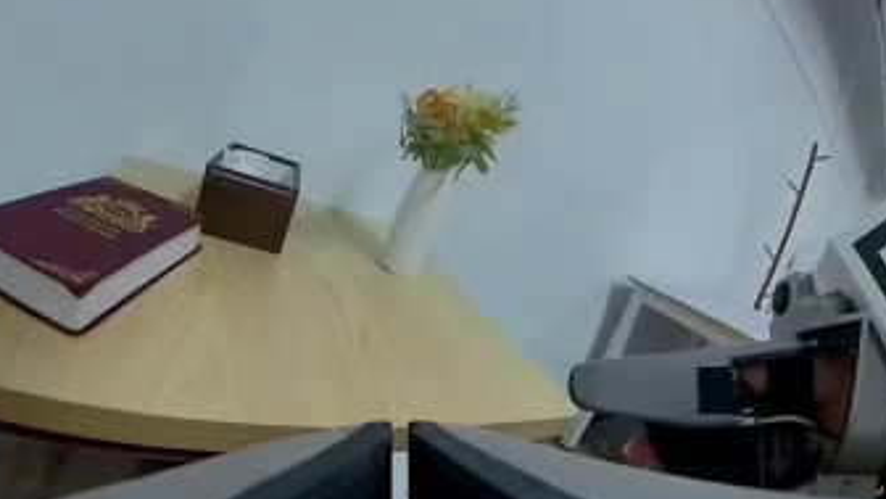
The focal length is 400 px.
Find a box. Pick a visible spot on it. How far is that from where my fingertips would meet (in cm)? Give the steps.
Where the fingertips would meet: pixel (423, 415), depth ≈ 11.0 cm
Box: pixel (251, 201), depth ≈ 49.9 cm
Forward = object depth - fingertip depth = 49.9 - 11.0 = 38.9 cm
Right of the fingertips ≈ -19.5 cm
Down from the fingertips ≈ -9.3 cm
Straight-line distance = √(forward² + right² + down²) = √(38.9² + (-19.5)² + (-9.3)²) = 44.5 cm
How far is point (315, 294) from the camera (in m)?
0.471
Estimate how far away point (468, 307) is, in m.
0.616
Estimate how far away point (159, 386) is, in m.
0.247
